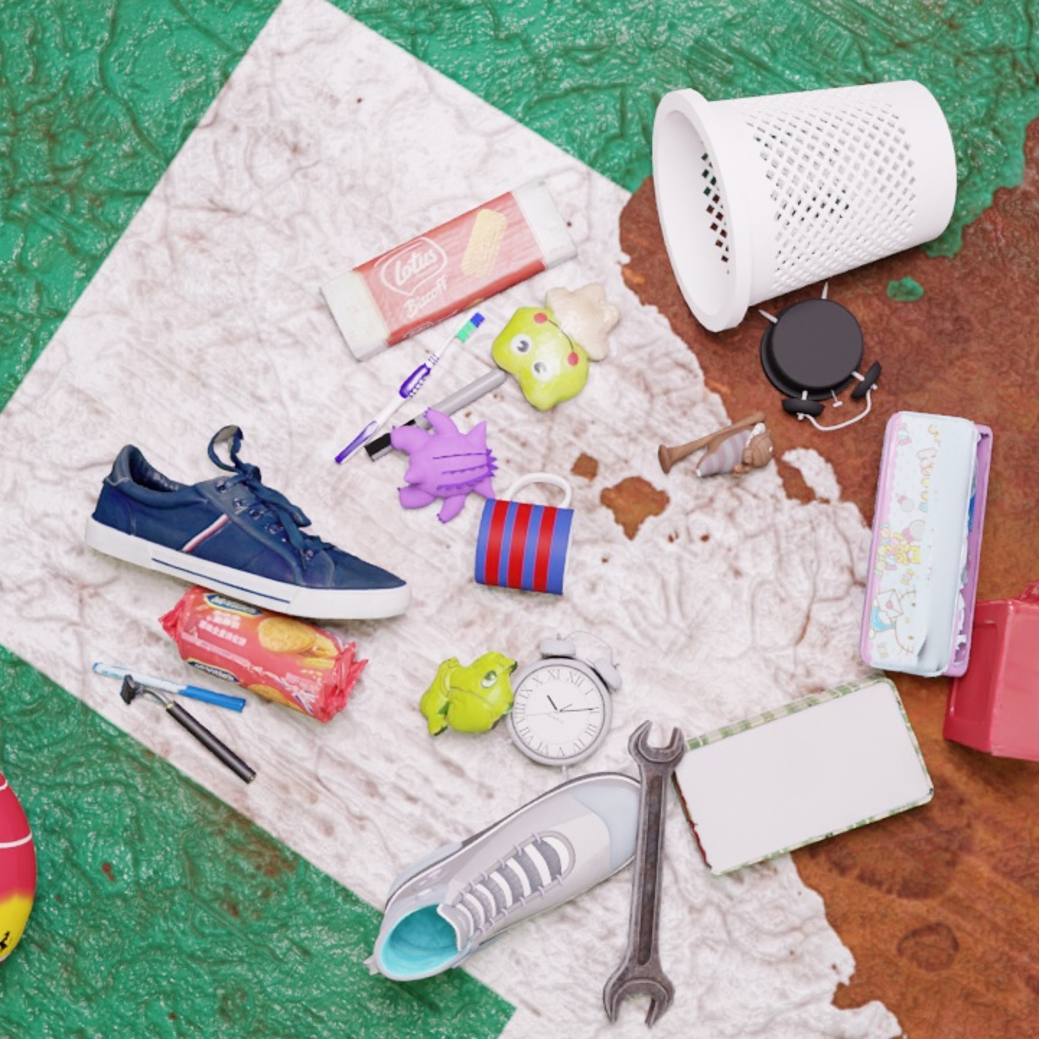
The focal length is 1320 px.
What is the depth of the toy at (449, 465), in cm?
115.5
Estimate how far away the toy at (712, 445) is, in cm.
114.9
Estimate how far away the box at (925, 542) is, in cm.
110.5
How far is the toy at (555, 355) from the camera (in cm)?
116.4
